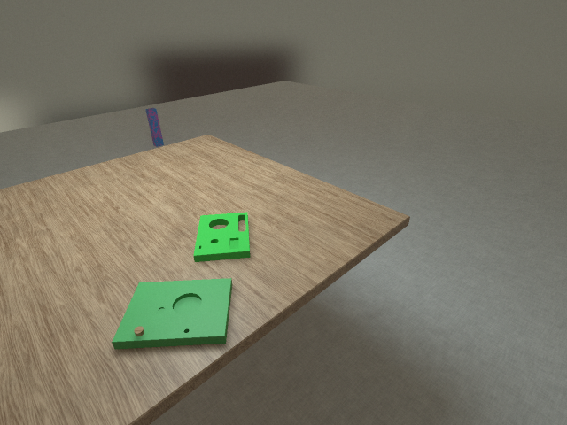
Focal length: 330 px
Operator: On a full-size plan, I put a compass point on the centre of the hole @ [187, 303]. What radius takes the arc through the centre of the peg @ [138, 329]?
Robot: About 3.5 in
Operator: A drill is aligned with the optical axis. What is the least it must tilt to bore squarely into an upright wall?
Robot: About 31°
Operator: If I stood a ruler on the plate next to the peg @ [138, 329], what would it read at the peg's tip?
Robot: About 0.3 in
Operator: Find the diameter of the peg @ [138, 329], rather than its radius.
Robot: About 0.6 in
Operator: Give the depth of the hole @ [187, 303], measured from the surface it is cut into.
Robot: About 0.3 in
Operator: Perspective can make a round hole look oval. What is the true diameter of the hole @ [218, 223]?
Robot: About 1.9 in
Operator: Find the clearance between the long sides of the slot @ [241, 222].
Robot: About 0.7 in
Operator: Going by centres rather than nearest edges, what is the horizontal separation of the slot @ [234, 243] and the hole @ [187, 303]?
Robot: About 7.6 in
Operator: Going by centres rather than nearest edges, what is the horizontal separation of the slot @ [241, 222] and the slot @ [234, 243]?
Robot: About 3.4 in
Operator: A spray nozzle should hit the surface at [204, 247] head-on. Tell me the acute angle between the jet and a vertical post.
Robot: About 1°
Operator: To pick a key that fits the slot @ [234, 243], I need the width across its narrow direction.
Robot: About 0.8 in
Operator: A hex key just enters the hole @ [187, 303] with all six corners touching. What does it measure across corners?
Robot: About 2.0 in
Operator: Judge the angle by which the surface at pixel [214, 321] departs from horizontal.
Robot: About 0°
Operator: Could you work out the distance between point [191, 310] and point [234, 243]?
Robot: About 8.0 in
